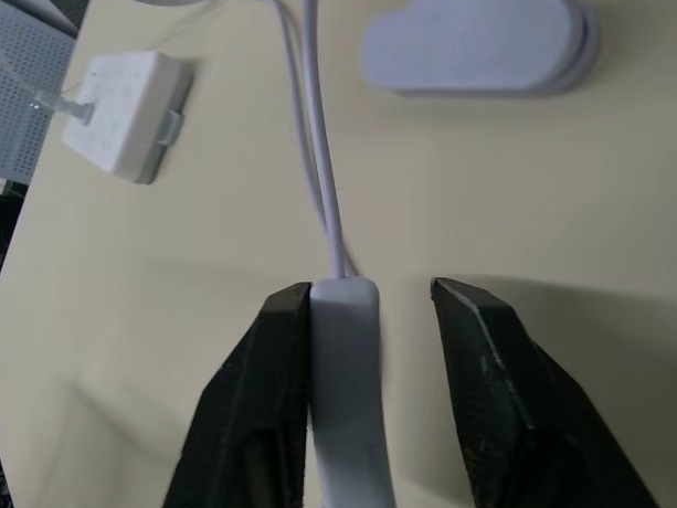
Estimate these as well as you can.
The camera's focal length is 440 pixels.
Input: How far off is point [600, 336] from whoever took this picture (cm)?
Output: 10.1 cm.
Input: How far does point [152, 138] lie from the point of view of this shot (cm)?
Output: 28.0 cm.
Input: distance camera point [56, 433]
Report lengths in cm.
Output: 29.4 cm.
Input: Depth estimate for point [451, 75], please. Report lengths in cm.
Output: 13.5 cm.
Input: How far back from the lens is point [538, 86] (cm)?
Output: 11.9 cm.
